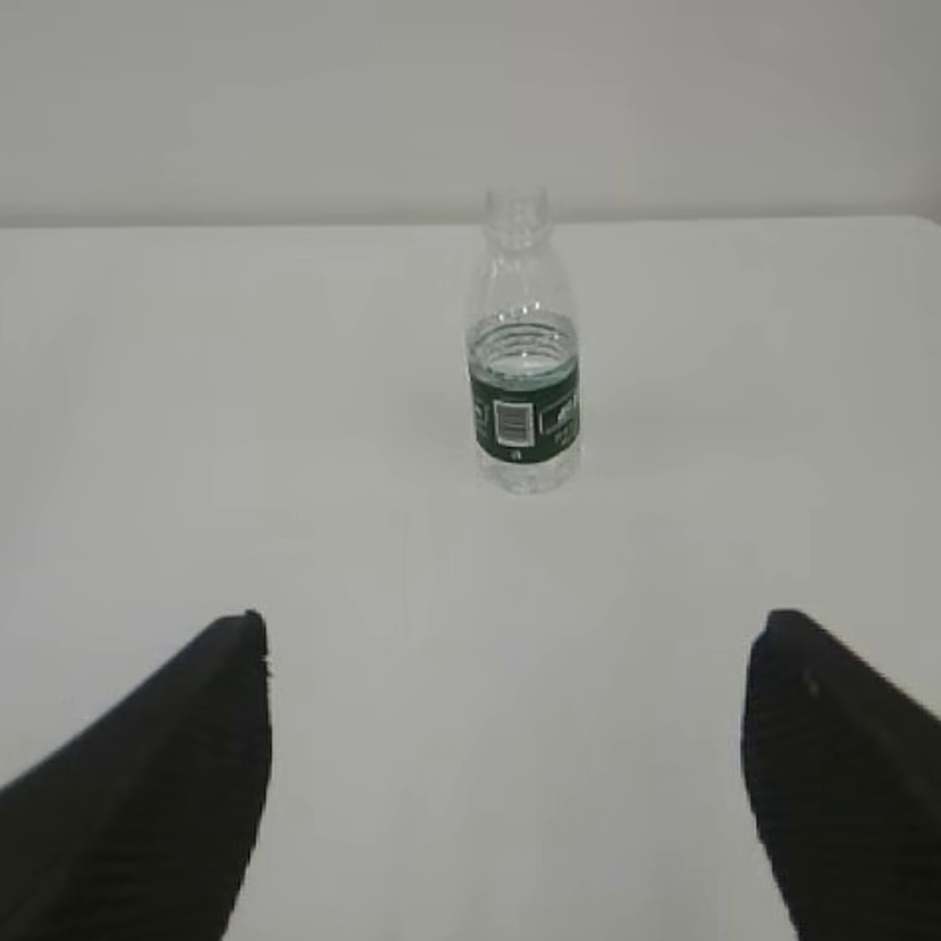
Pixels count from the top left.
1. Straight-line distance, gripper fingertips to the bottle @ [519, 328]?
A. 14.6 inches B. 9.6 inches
A
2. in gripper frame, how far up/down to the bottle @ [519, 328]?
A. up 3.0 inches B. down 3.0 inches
B
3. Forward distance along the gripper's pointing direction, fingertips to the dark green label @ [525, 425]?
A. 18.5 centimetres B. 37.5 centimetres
B
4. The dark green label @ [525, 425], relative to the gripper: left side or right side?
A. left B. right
B
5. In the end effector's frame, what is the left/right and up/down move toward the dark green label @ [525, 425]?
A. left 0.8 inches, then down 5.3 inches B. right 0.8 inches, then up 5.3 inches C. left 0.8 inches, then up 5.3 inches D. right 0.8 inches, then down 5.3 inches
D
